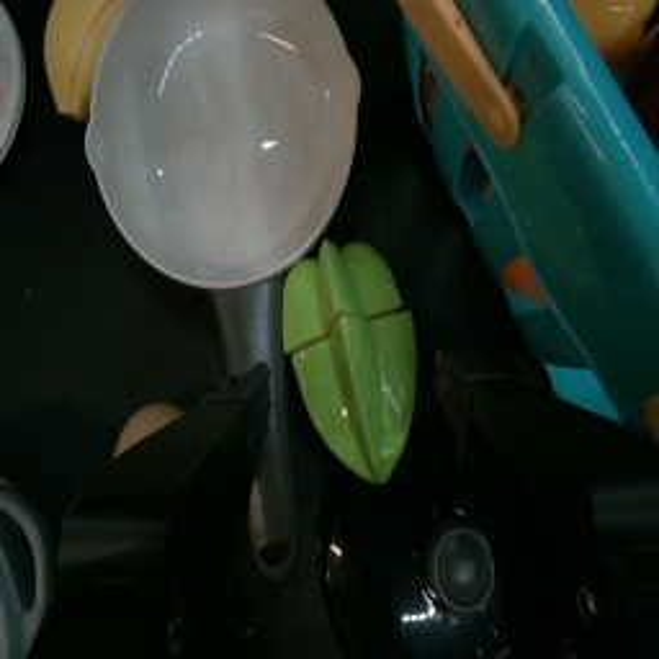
Q1. Is distance camera to pixel (104,78) smaller than 0.34 m?
A1. Yes.

Q2. Is distance camera to pixel (366,184) smaller than 0.4 m?
A2. Yes.

Q3. Is distance camera to pixel (158,562) smaller than 0.05 m?
A3. No.

Q4. Is distance camera to pixel (397,353) smaller than 0.1 m?
A4. No.

Q5. Is distance camera to pixel (408,186) smaller than 0.5 m?
A5. Yes.

Q6. Is distance camera to pixel (160,178) smaller than 0.1 m?
A6. No.

Q7. From the camera, how far is pixel (117,601)?
A7. 0.068 m.

